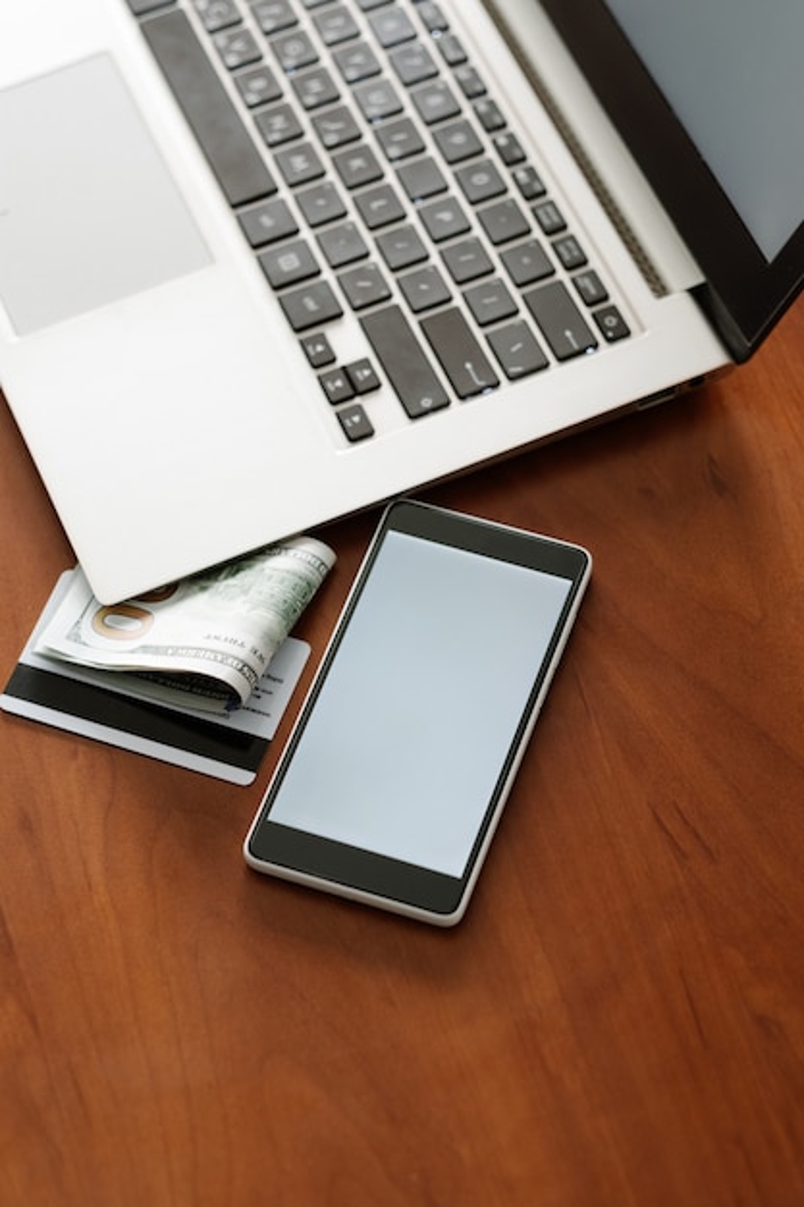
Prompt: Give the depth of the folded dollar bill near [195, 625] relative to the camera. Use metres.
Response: The z-distance from the camera to the folded dollar bill near [195, 625] is 0.700 metres.

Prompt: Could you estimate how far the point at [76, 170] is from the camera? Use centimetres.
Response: Relative to the camera, the point at [76, 170] sits at a depth of 75.5 centimetres.

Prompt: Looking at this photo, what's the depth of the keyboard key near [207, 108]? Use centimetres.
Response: Looking through the camera, the keyboard key near [207, 108] is about 76.3 centimetres away.

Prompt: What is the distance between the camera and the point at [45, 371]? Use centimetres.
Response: The depth of the point at [45, 371] is 72.8 centimetres.

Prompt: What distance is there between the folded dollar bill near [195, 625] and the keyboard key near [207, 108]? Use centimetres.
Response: The real-world distance between the folded dollar bill near [195, 625] and the keyboard key near [207, 108] is approximately 19.4 centimetres.

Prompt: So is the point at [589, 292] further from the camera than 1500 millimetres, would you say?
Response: No.

